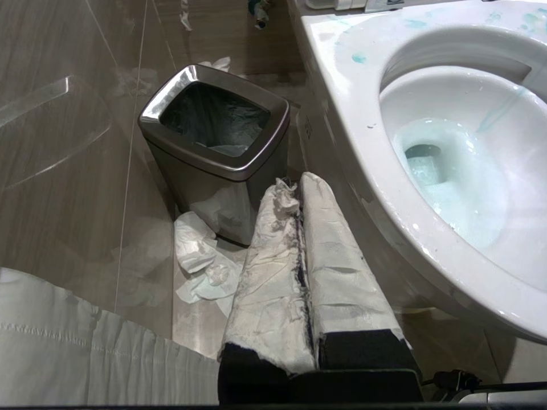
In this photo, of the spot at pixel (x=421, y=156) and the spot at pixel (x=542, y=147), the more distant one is the spot at pixel (x=421, y=156).
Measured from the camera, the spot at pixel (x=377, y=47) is 54.6 cm away.
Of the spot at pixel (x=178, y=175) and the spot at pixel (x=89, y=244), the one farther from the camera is the spot at pixel (x=178, y=175).
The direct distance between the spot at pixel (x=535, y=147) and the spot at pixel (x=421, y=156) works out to 17.3 cm.
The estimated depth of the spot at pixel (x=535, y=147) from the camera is 59.8 cm.
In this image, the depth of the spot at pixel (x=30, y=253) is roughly 33.4 cm.
